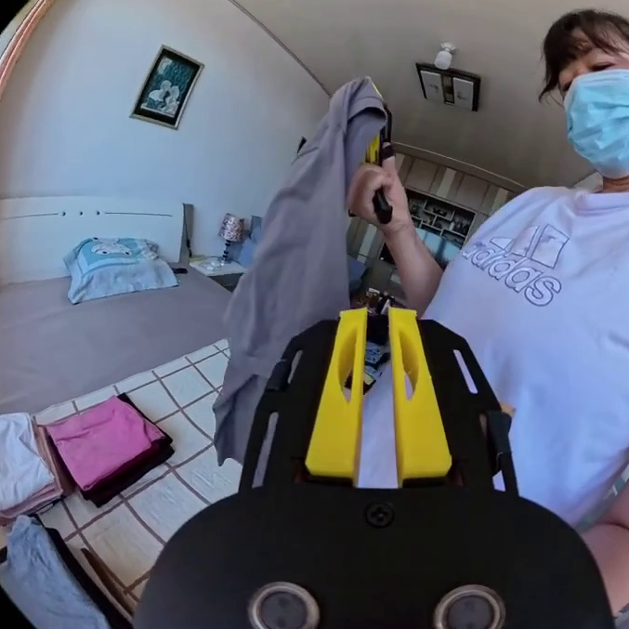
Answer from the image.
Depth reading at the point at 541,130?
1.56 m
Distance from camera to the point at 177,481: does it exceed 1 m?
no
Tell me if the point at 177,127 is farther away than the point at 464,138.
no
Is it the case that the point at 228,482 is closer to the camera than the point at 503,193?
yes
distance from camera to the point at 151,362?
1.07 m
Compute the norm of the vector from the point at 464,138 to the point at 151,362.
4.16 m
